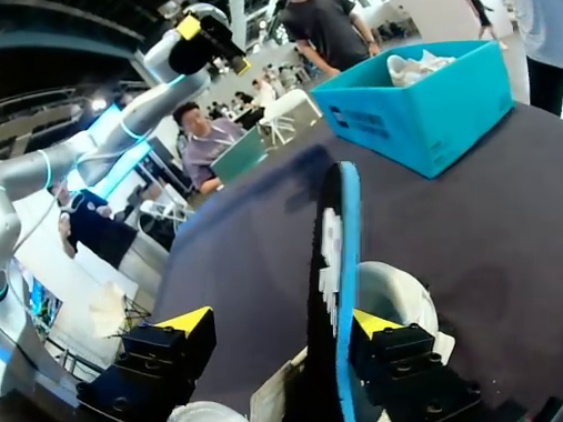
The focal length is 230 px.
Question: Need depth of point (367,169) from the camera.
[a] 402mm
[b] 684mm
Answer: [a]

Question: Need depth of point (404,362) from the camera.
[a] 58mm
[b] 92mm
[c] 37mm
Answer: [a]

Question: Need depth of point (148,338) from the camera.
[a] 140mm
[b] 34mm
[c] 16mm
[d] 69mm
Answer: [d]

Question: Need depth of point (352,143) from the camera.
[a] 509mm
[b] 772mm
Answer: [a]

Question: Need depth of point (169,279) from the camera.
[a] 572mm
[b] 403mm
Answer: [a]

